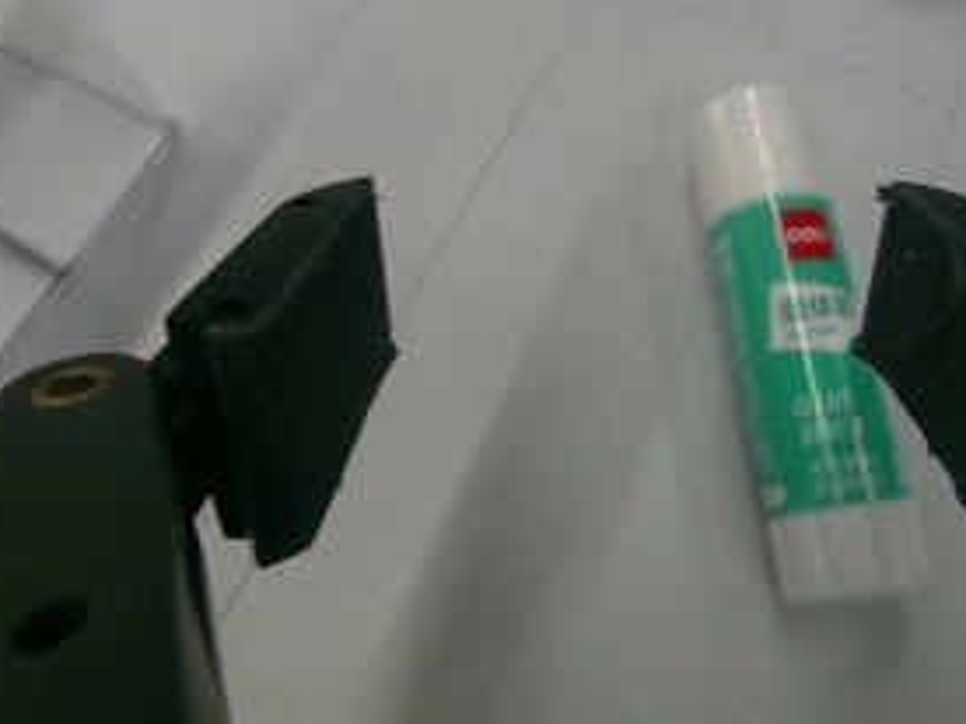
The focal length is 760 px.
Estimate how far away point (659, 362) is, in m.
0.16
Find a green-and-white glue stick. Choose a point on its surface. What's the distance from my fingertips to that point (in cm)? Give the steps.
Where the fingertips would meet: at (611, 271), depth ≈ 10.8 cm
Green-and-white glue stick: at (831, 487), depth ≈ 12.7 cm
Ahead = object depth - fingertip depth = 12.7 - 10.8 = 1.9 cm
Right of the fingertips ≈ 3.8 cm
Down from the fingertips ≈ 3.5 cm
Straight-line distance = √(ahead² + right² + down²) = √(1.9² + 3.8² + 3.5²) = 5.5 cm
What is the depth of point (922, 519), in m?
0.15
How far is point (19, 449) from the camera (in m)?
0.06
